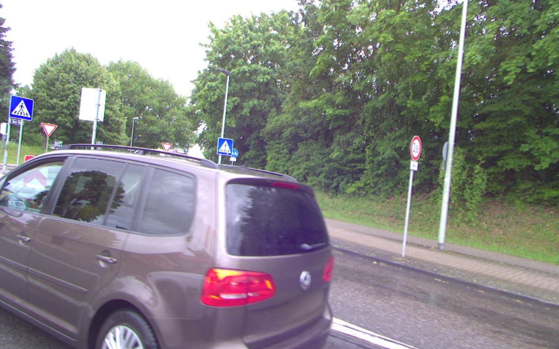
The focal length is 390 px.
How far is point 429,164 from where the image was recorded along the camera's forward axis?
18927mm

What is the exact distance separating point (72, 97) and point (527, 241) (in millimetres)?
50615

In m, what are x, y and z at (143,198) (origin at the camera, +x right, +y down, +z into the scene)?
(-0.91, 0.15, 2.62)

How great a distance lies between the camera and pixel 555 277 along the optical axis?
9269 mm

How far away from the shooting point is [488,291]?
7577mm

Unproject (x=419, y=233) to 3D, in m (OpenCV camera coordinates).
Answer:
(5.72, 2.32, 15.69)

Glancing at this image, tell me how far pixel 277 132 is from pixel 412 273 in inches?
797

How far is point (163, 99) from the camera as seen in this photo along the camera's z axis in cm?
7612

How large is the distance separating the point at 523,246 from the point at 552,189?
3.09m

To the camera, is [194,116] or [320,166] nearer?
[320,166]

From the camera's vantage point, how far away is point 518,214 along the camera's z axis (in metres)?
15.1

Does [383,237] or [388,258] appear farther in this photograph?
[383,237]

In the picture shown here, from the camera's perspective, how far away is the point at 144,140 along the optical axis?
237ft

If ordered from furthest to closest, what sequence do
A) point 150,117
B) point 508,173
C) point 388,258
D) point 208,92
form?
point 150,117, point 208,92, point 508,173, point 388,258

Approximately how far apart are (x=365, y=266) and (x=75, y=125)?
51095 millimetres

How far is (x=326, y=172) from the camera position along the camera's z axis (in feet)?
71.4

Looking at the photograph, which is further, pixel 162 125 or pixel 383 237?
pixel 162 125

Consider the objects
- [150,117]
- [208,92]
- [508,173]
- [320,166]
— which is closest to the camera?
[508,173]

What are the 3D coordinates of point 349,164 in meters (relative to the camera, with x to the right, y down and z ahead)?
(3.82, -0.52, 21.03)

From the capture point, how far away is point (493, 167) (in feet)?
59.4

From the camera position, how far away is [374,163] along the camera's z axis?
19.1 meters

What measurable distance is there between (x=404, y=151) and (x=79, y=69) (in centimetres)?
4620

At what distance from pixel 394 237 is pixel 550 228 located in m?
5.89
